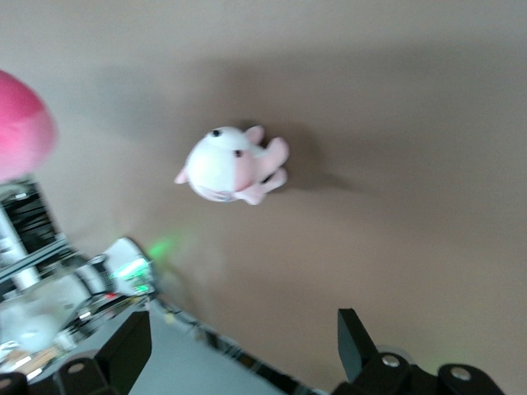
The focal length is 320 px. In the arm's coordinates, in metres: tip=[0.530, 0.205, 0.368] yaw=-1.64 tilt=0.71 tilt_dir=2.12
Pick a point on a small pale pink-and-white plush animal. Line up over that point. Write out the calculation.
Small pale pink-and-white plush animal: pixel (234, 164)
Where the gripper would land: (410, 133)
Error right in the picture ~ -0.199 m
Error up in the picture ~ -0.045 m
Picture right, in the arm's axes = (cos(yaw), sin(yaw)) = (cos(-1.64), sin(-1.64)) = (-0.069, -0.998)
Picture up, in the arm's axes = (-sin(yaw), cos(yaw)) = (0.998, -0.069)
Move = error right * picture right + error up * picture up = -0.199 * (-0.069, -0.998) + (-0.045) * (0.998, -0.069) = (-0.031, 0.202) m
Target = tip + move = (0.530, 0.205) + (-0.031, 0.202) = (0.499, 0.407) m
Length of the move = sqrt((-0.031)**2 + 0.202**2) = 0.204 m
Lined up before the move (within 0.02 m)? 0.204 >= 0.02, so no
